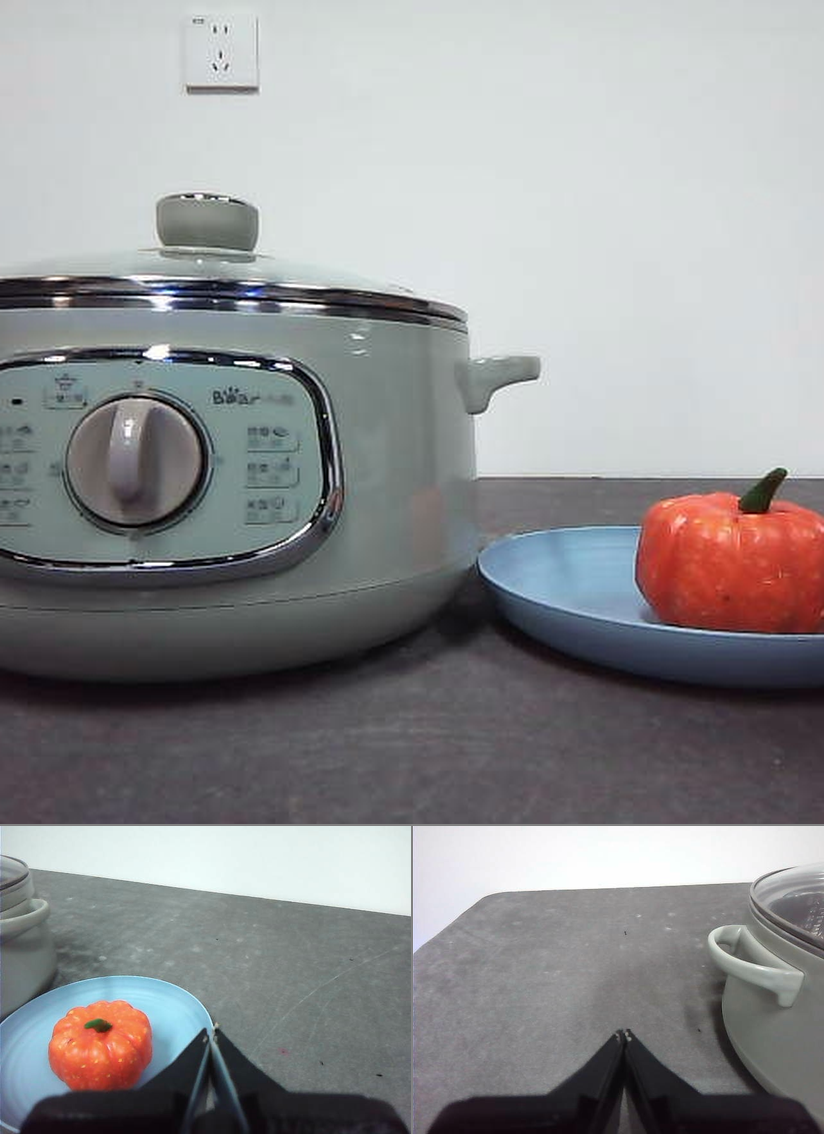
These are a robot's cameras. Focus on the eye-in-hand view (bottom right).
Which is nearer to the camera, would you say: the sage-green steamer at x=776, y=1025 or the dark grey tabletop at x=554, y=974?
the sage-green steamer
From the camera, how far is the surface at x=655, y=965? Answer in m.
0.412 m.
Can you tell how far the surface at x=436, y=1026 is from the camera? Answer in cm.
Around 31.8 cm.
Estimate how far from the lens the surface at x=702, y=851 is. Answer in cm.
Around 69.3 cm.
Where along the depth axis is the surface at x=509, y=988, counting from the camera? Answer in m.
Close to 0.374 m.
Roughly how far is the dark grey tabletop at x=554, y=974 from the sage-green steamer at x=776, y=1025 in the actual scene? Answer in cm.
Roughly 28.6 cm.
